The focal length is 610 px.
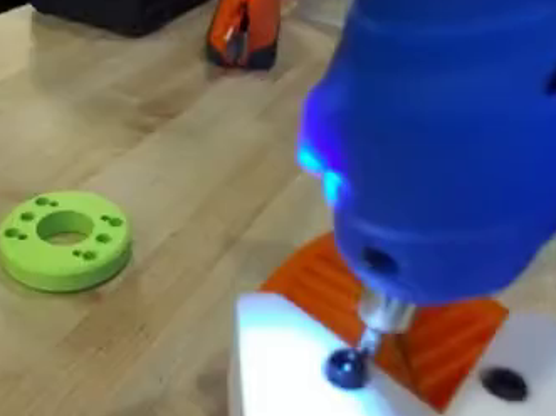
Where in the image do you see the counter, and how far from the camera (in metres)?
(14, 371), 0.326 metres

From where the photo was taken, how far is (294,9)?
2.933 feet

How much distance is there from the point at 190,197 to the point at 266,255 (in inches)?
3.43

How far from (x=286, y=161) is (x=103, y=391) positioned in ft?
0.943

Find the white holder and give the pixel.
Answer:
[348,406]

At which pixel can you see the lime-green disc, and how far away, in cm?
(64, 237), 41.8 cm

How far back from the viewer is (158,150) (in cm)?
53.8

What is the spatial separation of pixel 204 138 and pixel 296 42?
0.284 meters

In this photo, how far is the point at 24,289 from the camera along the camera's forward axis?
377 millimetres

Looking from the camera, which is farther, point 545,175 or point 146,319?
point 146,319

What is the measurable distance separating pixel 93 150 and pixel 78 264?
17.4 cm

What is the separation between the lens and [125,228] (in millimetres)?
409

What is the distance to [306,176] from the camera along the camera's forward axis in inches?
21.15

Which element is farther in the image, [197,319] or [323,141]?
[197,319]

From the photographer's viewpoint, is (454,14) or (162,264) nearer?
(454,14)

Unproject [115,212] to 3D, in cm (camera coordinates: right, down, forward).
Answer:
(-11.5, 0.3, 42.1)

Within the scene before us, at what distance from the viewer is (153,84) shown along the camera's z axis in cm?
64.0

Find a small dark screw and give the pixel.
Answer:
(348, 369)

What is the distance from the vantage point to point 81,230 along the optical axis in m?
0.421

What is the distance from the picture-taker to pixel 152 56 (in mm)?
700

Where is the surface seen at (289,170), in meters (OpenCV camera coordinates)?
(0.009, -0.033, 0.541)
